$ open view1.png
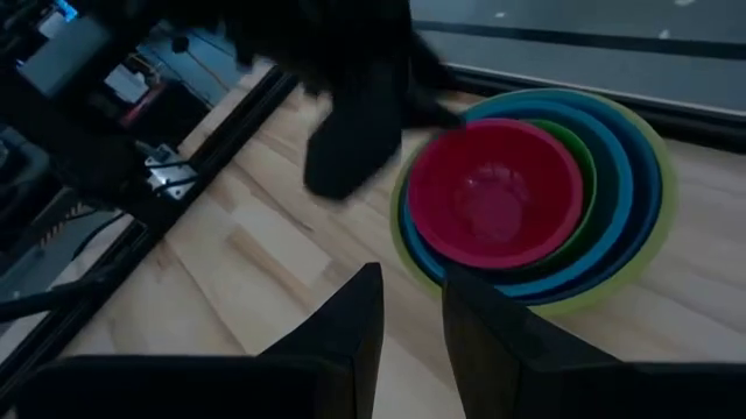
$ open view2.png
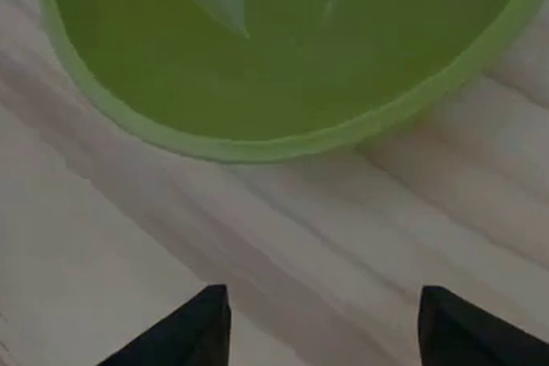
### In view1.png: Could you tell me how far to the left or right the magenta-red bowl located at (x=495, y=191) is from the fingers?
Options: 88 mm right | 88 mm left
88 mm right

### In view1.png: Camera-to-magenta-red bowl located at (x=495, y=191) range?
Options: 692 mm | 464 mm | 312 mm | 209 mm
312 mm

